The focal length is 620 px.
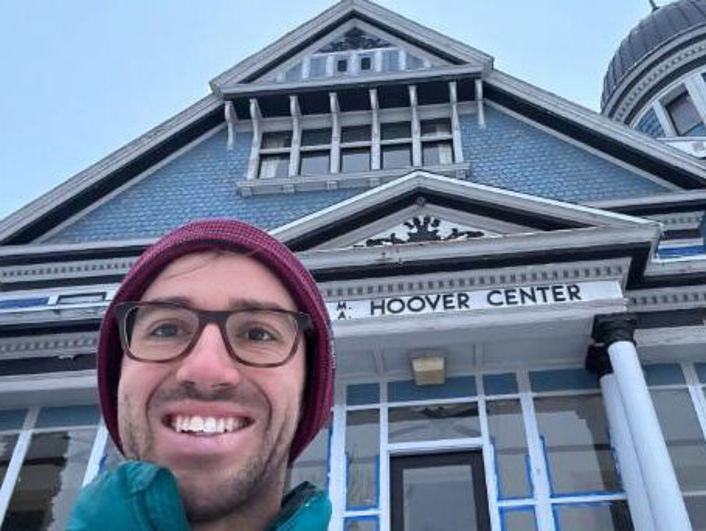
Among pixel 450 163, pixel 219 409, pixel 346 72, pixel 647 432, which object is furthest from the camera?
pixel 346 72

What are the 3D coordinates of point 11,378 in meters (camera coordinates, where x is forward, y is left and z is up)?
(8.39, 4.35, -1.45)

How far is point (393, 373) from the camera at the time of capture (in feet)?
25.9

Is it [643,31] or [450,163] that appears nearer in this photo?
[450,163]

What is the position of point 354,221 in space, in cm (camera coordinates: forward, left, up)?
(817, -3, 58)

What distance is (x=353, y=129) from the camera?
1236 cm

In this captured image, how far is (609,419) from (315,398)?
6001 mm

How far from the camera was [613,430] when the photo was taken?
22.6 feet

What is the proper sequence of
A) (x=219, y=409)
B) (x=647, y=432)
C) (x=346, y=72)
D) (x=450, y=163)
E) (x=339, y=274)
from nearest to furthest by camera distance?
(x=219, y=409) < (x=647, y=432) < (x=339, y=274) < (x=450, y=163) < (x=346, y=72)

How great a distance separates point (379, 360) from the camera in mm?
7667

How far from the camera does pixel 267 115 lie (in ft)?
41.6

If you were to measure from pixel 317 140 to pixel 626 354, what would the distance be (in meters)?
7.62

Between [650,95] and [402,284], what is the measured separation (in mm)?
10244

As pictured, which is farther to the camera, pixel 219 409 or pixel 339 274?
pixel 339 274

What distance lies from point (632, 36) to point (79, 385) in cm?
1504

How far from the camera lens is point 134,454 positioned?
1744mm

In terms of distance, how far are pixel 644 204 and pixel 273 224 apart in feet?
20.0

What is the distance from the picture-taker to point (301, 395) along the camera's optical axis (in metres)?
2.01

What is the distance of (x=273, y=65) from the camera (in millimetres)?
13498

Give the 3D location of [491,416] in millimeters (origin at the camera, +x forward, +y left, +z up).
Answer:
(7450, -1687, -1846)

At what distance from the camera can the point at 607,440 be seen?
712cm

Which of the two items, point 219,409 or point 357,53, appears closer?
point 219,409

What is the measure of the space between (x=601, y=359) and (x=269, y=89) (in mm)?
8398
